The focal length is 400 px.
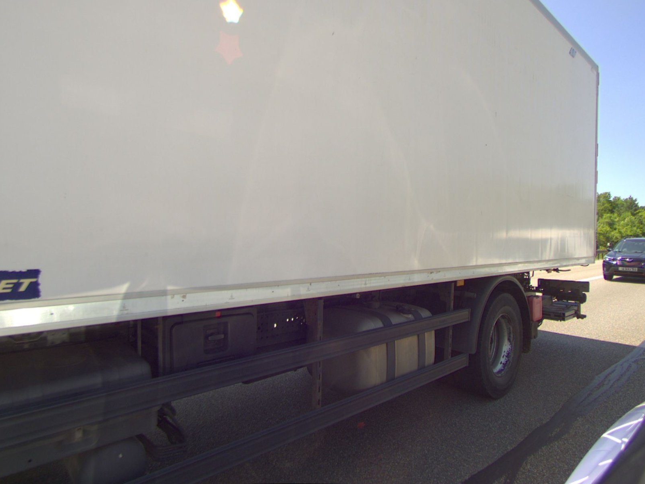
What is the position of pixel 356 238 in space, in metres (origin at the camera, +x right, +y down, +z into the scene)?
(0.19, -0.02, 2.27)

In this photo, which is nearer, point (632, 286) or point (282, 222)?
point (282, 222)

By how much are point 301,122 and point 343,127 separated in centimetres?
43

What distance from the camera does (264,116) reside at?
1.92 meters

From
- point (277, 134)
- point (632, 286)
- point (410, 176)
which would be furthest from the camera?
point (632, 286)

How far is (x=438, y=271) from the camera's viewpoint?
3073 millimetres

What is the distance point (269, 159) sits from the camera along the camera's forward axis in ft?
5.73

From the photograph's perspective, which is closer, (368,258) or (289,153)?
(289,153)

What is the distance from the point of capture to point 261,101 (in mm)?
1659

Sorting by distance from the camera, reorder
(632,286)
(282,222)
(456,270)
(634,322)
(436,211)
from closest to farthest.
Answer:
1. (282,222)
2. (436,211)
3. (456,270)
4. (634,322)
5. (632,286)

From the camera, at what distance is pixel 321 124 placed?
2.04 meters

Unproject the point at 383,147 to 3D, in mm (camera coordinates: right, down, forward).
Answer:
(390, -582, 2582)

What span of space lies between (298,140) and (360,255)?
0.76 meters

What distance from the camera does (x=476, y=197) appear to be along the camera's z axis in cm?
342

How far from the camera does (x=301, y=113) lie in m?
1.93

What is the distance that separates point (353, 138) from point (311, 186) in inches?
17.7

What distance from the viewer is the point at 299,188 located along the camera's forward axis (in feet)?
6.60

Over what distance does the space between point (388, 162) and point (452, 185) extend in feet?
2.76

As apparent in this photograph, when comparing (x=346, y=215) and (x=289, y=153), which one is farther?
(x=346, y=215)

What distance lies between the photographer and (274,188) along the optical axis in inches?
70.7

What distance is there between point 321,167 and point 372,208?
56cm

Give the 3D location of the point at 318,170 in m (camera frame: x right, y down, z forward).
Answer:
(-0.02, -0.35, 2.03)

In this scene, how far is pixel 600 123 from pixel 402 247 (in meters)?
5.01
